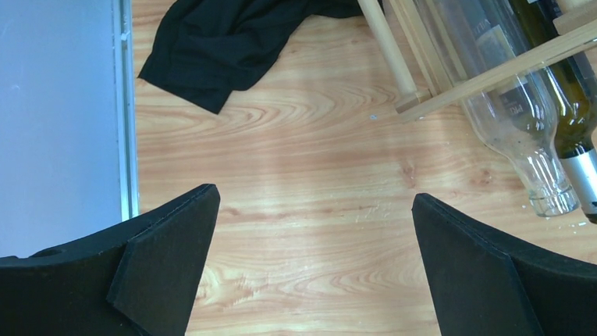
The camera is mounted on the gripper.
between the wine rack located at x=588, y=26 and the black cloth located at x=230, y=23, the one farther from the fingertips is the black cloth.
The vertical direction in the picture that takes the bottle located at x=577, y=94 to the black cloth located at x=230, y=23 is up.
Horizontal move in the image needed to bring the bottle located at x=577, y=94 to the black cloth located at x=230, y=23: left.
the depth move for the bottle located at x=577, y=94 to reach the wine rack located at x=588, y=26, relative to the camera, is closer
